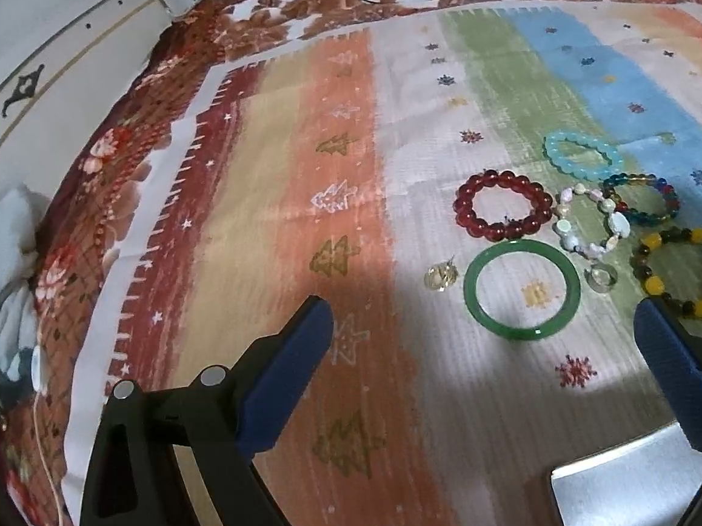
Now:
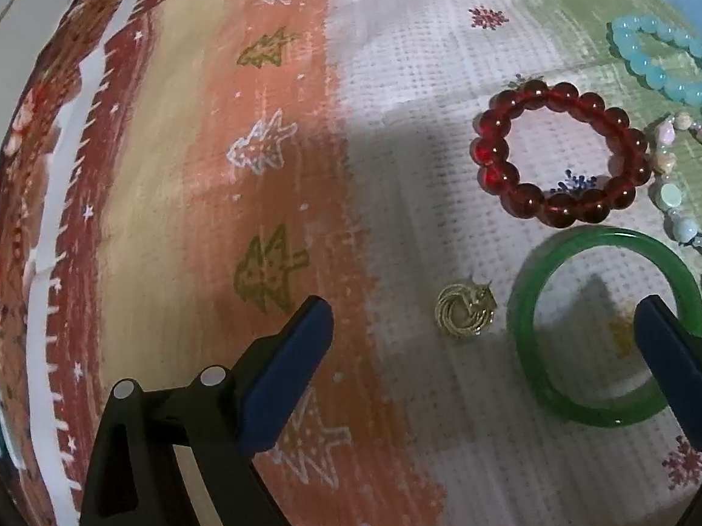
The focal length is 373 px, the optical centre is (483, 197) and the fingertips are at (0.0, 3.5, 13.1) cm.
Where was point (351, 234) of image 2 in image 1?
[385, 241]
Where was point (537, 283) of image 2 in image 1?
[480, 266]
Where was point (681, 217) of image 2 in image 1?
[568, 236]
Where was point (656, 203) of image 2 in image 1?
[555, 231]
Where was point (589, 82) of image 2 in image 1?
[525, 171]
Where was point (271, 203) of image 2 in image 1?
[339, 225]
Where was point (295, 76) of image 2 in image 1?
[355, 162]
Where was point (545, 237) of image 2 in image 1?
[488, 246]
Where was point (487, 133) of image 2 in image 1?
[461, 196]
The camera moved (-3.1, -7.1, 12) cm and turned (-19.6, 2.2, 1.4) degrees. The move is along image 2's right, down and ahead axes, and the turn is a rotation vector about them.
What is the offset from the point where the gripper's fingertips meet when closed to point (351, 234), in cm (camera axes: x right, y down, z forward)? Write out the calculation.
In image 1: (385, 241)
Lens distortion: small
Without the rotation = (385, 241) rotated by (19.6, -2.2, -1.4) degrees = (367, 114)
Disparity in y = 114 − 234 = -120 px
Pixels from centre = 114 − 197 = -83 px
Depth = (focal length × move down − pixels from centre × move ahead) ÷ disparity = (373 × (-7.1) − (-83) × 12) ÷ (-120) = (-2648.3 − (-996)) ÷ (-120) = -1652.3 ÷ (-120) = 13.8 cm
Right of the camera ≈ -5.1 cm
Down from the camera ≈ 1.4 cm
From the fingertips = (right, down, depth) − fingertips = (-5.1, 1.4, 13.8) − (0.0, 3.5, 13.1) = (-5.1, -2.1, 0.7) cm
Would closing now pinch that exact spot? no
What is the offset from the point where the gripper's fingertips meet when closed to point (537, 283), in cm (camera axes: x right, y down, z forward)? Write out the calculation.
In image 1: (480, 266)
Lens distortion: small
Without the rotation = (480, 266) rotated by (19.6, -2.2, -1.4) degrees = (466, 137)
Disparity in y = 137 − 283 = -146 px
Pixels from centre = 137 − 197 = -60 px
Depth = (focal length × move down − pixels from centre × move ahead) ÷ disparity = (373 × (-7.1) − (-60) × 12) ÷ (-146) = (-2648.3 − (-720)) ÷ (-146) = -1928.3 ÷ (-146) = 13.2 cm
Right of the camera = (x − centre x) × depth ÷ focal length = (537 − 483) × 13.2 ÷ 373 = 1.9 cm
Down from the camera = (y − centre y) × depth ÷ focal length = (283 − 197) × 13.2 ÷ 373 = 3.0 cm
From the fingertips = (right, down, depth) − fingertips = (1.9, 3.0, 13.2) − (0.0, 3.5, 13.1) = (1.9, -0.5, 0.1) cm
Would closing now pinch that exact spot? yes
